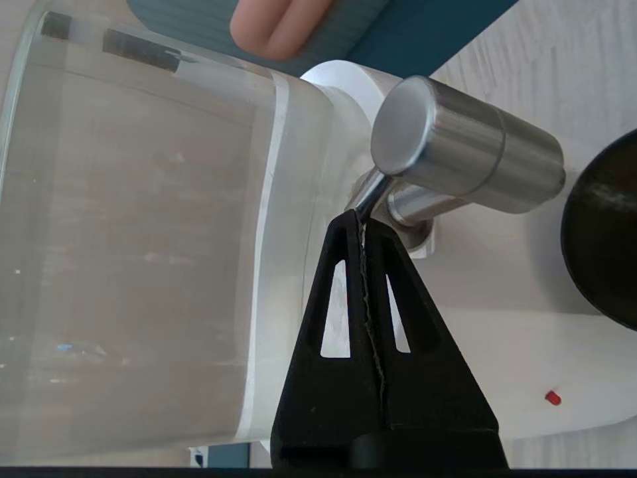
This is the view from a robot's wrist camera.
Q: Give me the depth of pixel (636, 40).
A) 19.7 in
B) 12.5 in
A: B
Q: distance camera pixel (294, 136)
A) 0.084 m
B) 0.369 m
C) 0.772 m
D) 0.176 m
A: D
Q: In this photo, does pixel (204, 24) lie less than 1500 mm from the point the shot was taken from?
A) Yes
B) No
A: A
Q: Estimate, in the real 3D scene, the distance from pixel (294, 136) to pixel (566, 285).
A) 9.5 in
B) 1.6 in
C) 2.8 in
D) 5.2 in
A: D
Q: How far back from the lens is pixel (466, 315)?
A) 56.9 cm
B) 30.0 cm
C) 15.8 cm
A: C
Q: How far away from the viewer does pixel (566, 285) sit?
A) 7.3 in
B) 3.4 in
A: A
